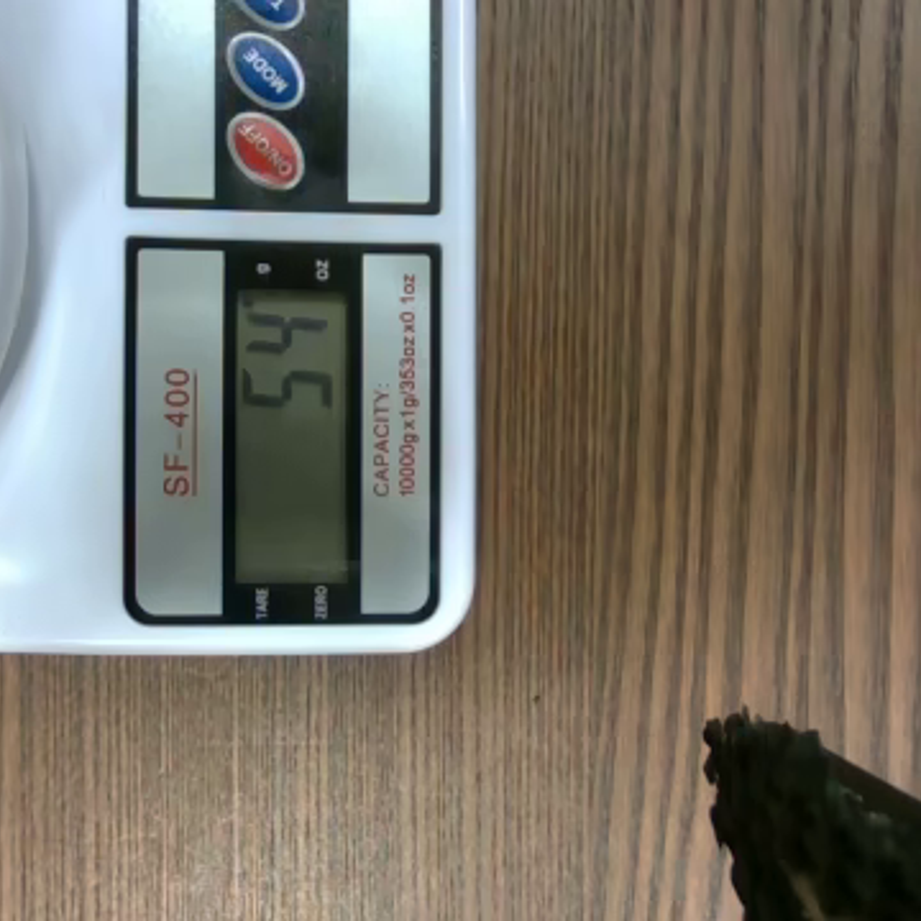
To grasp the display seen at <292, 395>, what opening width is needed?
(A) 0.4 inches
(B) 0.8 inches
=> (B) 0.8 inches
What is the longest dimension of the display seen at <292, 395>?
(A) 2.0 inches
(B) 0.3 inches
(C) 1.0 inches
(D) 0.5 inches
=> (A) 2.0 inches
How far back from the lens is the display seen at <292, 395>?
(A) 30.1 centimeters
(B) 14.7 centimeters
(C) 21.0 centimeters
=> (B) 14.7 centimeters
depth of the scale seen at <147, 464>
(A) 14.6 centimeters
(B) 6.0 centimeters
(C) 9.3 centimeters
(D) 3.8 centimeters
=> (A) 14.6 centimeters
